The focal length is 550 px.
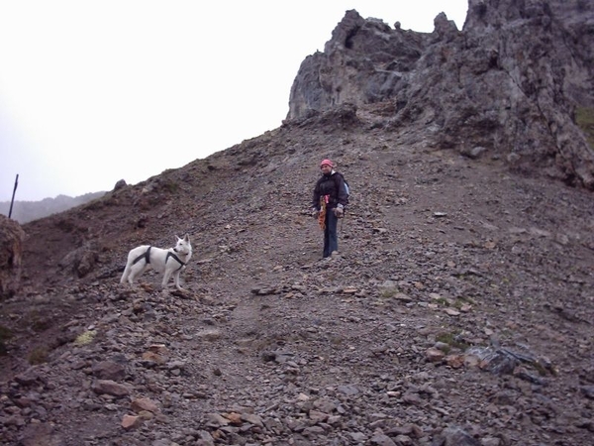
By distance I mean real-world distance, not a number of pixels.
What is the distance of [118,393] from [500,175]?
1854 cm

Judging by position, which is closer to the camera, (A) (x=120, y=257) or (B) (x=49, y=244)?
(A) (x=120, y=257)

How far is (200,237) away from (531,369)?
11.6 m

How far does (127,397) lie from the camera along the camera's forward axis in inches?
236

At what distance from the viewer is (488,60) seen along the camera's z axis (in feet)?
85.8

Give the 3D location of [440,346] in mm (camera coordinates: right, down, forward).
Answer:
(2101, 1810, 8109)

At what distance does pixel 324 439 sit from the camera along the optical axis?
5781 mm

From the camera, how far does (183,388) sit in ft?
21.8

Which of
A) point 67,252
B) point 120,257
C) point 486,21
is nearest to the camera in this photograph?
point 120,257

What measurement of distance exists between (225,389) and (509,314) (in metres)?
5.85

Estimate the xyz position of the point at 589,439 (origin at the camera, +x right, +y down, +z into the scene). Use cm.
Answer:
(328, 242, 618)

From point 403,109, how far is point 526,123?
6233 millimetres

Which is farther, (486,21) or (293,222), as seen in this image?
(486,21)

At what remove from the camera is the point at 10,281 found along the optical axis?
44.4ft

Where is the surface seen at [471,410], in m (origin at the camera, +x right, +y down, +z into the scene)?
(2.07, 2.22, 6.53)

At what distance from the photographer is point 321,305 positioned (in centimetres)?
979

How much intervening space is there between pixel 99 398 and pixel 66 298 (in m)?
5.01

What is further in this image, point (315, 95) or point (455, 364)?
point (315, 95)

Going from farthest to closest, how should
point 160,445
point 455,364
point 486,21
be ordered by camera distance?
1. point 486,21
2. point 455,364
3. point 160,445

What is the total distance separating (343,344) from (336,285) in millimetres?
2578

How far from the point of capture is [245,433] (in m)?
5.72

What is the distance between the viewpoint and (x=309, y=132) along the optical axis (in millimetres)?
28234

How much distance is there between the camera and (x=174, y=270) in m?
10.7
